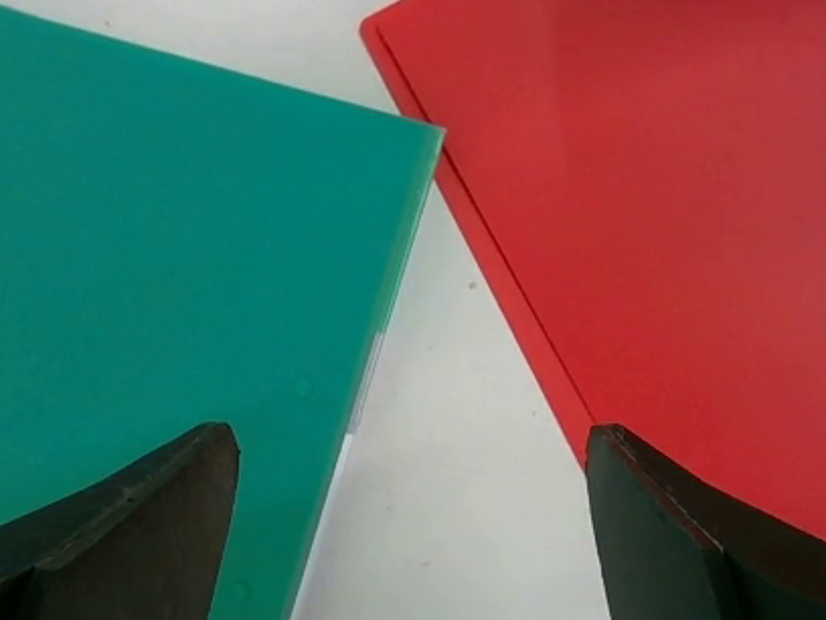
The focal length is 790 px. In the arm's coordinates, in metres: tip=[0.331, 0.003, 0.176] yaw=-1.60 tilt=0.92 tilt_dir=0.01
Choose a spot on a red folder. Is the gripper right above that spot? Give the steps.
Red folder: at (754, 102)
Going straight down, the gripper lands at: (449, 411)
Gap right in the picture ~ 0.123 m
Gap up in the picture ~ 0.122 m
Picture right, in the arm's axes = (cos(yaw), sin(yaw)) = (cos(-1.60), sin(-1.60)) = (-0.029, -1.000)
Picture up, in the arm's axes = (-sin(yaw), cos(yaw)) = (1.000, -0.029)
Move = gap right * picture right + gap up * picture up = 0.123 * (-0.029, -1.000) + 0.122 * (1.000, -0.029) = (0.118, -0.127) m
Target = tip + move = (0.331, 0.003) + (0.118, -0.127) = (0.449, -0.124) m
Length of the move = sqrt(0.118**2 + (-0.127)**2) = 0.173 m
Lined up (within 0.02 m)? 0.173 >= 0.02, so no
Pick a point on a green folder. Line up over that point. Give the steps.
Green folder: at (116, 244)
Going straight down, the gripper lands at: (449, 411)
Gap right in the picture ~ -0.136 m
Gap up in the picture ~ 0.069 m
Picture right, in the arm's axes = (cos(yaw), sin(yaw)) = (cos(-1.60), sin(-1.60)) = (-0.029, -1.000)
Picture up, in the arm's axes = (-sin(yaw), cos(yaw)) = (1.000, -0.029)
Move = gap right * picture right + gap up * picture up = -0.136 * (-0.029, -1.000) + 0.069 * (1.000, -0.029) = (0.073, 0.134) m
Target = tip + move = (0.331, 0.003) + (0.073, 0.134) = (0.404, 0.137) m
Length of the move = sqrt(0.073**2 + 0.134**2) = 0.153 m
Already lined up (within 0.02 m)? 0.153 >= 0.02, so no
